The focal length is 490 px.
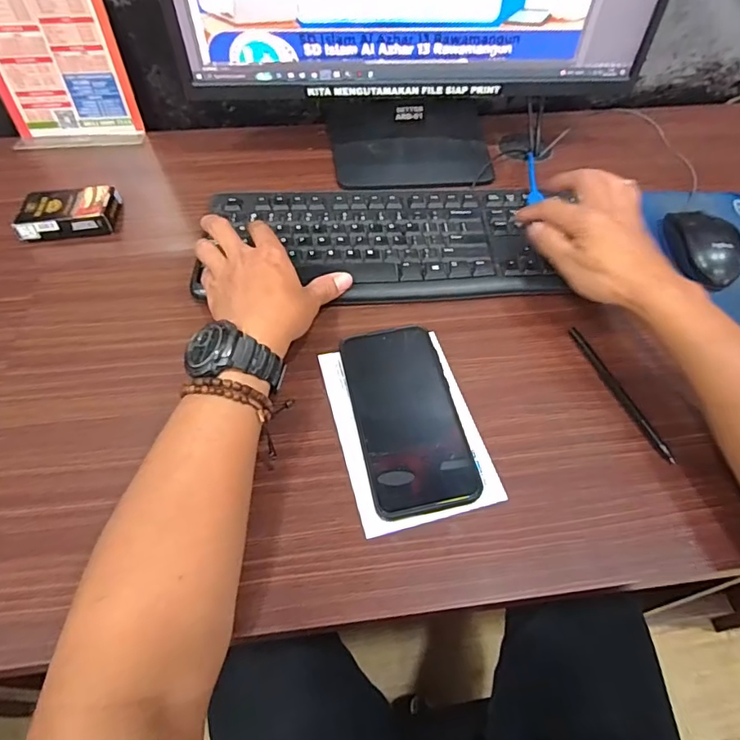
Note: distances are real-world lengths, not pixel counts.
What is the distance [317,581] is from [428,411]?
14.9 cm

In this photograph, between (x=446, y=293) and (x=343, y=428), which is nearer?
(x=343, y=428)

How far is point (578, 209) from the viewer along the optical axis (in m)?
0.41

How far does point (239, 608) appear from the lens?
0.32 metres

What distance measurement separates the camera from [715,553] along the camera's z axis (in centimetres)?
34.7

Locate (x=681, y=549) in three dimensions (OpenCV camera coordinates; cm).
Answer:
(22.4, 12.9, 35.1)

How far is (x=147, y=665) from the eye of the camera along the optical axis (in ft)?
0.82

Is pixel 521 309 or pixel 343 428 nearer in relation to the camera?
pixel 343 428

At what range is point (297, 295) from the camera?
0.39m

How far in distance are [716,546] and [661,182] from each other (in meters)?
0.44

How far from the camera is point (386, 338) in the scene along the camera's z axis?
0.43m

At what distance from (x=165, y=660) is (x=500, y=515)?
0.23m

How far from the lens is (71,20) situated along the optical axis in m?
0.55

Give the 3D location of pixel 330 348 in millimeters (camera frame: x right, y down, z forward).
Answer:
(-34, -19, 435)

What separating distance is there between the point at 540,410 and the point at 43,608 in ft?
1.22

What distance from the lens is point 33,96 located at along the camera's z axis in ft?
1.97

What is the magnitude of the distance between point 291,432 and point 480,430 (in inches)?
5.94

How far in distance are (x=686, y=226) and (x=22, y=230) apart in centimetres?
67.2

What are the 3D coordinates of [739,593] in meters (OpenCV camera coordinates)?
(0.714, 0.430, 0.944)

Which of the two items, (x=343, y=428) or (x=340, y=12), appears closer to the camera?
(x=343, y=428)

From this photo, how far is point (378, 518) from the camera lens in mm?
352
